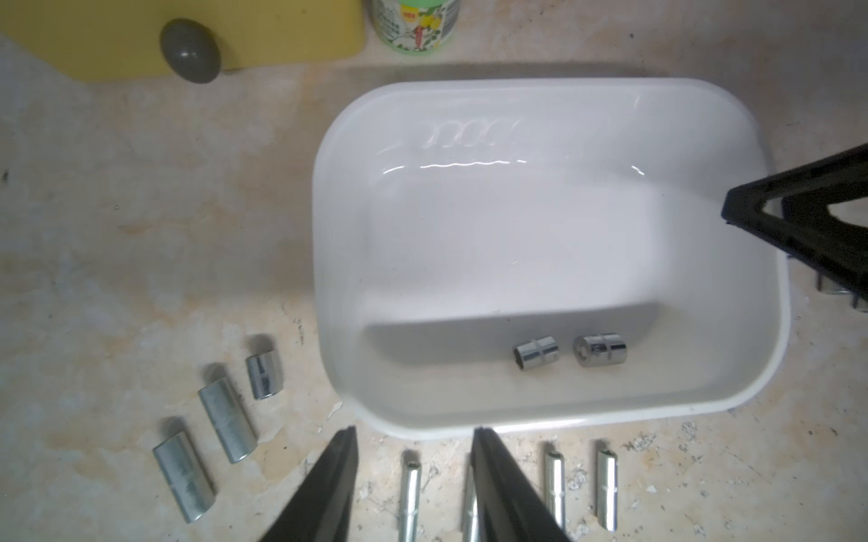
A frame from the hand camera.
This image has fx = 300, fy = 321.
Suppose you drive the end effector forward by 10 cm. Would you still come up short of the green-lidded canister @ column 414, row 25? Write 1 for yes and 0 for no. 1
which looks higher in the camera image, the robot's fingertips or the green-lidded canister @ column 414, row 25 the green-lidded canister @ column 414, row 25
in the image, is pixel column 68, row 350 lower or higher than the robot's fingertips higher
